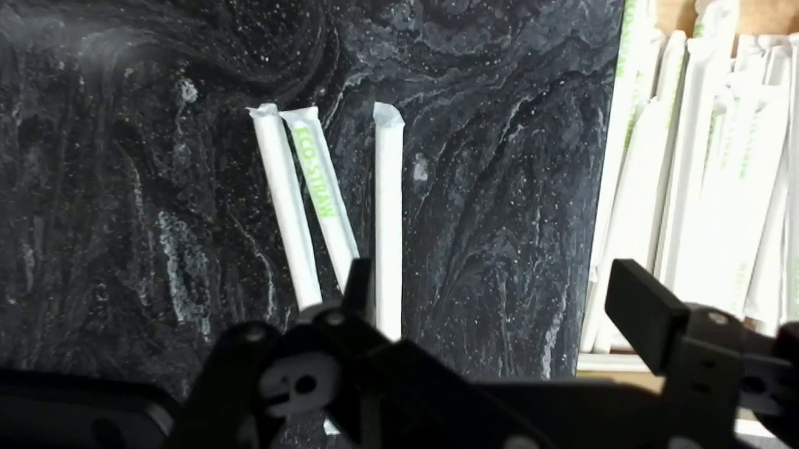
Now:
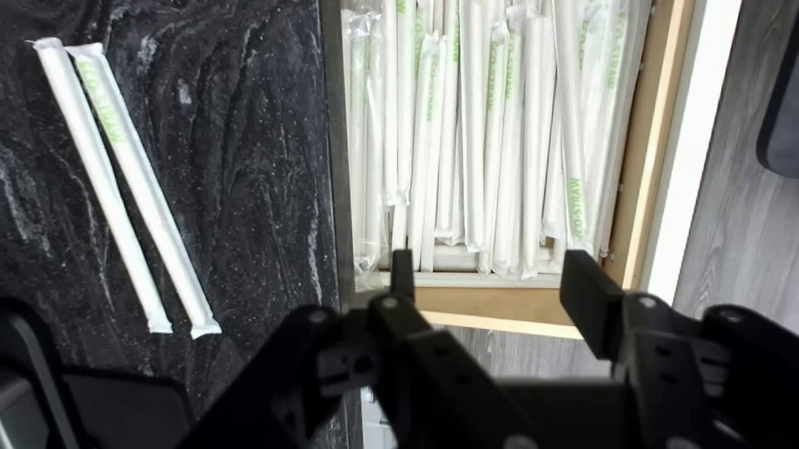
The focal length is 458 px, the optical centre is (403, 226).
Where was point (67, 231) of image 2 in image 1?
[237, 313]
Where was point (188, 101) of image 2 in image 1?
[424, 177]
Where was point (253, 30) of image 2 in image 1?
[524, 104]
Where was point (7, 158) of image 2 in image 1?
[178, 231]
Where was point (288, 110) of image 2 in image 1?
[550, 192]
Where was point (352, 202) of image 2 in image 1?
hidden
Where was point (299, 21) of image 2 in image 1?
[586, 95]
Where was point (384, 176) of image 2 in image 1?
hidden
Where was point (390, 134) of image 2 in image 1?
hidden
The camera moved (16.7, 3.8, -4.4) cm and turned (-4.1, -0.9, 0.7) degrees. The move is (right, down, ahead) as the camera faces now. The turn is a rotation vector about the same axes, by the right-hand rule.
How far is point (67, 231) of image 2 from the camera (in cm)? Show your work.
Match in image 1: (237, 313)
Lens distortion: small
With the camera's turn undone = (237, 313) rotated by (4.1, 0.9, -0.7) degrees = (248, 281)
Shift in x = 248 - 67 = 181 px
Pixels from centre = 248 - 403 = -155 px
Depth = (focal length * move right - pixels from centre * move ahead) / shift = (458 * 16.7 - (-155) * (-4.4)) / 181 = (7648.6 - 682) / 181 = 6966.6 / 181 = 38.5 cm
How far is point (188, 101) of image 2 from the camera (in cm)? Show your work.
Match in image 1: (424, 177)
Lens distortion: small
With the camera's turn undone = (424, 177) rotated by (4.1, 0.9, -0.7) degrees = (431, 143)
Shift in x = 431 - 188 = 243 px
Pixels from centre = 431 - 403 = 28 px
Depth = (focal length * move right - pixels from centre * move ahead) / shift = (458 * 16.7 - 28 * (-4.4)) / 243 = (7648.6 - (-123.2)) / 243 = 7771.8 / 243 = 32.0 cm
